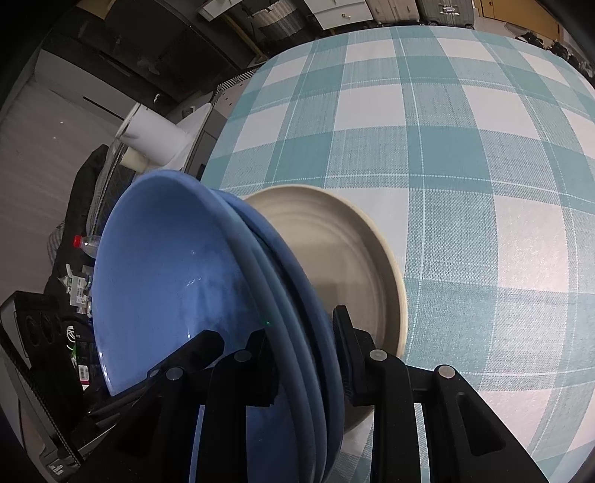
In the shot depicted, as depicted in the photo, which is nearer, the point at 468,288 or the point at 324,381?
the point at 324,381

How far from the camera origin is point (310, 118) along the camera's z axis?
233mm

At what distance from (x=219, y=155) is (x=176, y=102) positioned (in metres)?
2.39

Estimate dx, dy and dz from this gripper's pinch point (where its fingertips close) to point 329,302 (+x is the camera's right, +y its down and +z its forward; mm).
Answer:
(14, -4, 31)

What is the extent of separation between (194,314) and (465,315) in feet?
0.66

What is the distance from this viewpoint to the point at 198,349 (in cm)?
8.7

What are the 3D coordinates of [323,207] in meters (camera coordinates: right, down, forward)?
(0.011, -0.035, 0.155)

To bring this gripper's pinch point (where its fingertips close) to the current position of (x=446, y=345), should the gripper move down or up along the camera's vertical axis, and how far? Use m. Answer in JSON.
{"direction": "down", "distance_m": 0.025}

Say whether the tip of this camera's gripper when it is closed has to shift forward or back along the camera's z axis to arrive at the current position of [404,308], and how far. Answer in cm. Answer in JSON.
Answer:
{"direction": "back", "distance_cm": 2.0}

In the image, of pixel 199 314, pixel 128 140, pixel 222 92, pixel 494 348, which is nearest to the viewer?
pixel 494 348

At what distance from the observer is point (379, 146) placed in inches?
7.34

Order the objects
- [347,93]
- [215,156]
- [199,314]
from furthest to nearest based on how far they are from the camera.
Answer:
1. [215,156]
2. [347,93]
3. [199,314]

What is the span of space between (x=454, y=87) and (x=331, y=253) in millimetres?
238

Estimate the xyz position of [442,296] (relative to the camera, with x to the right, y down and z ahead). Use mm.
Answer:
(94, 27, 139)

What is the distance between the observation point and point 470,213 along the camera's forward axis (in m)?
0.14

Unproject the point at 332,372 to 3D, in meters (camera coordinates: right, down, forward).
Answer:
(0.008, 0.039, 0.070)

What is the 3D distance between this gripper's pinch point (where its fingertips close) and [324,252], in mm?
54

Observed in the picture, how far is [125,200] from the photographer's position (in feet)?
0.32

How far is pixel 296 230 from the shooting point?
6.88 inches

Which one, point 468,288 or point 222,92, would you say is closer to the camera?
point 468,288

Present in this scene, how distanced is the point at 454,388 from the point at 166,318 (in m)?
0.19

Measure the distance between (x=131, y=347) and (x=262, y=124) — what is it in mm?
300

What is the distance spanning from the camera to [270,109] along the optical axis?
27.4cm

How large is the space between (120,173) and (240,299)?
152.8 cm

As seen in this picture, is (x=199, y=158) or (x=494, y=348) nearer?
(x=494, y=348)

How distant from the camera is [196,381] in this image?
67 millimetres

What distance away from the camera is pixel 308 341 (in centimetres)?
7.0
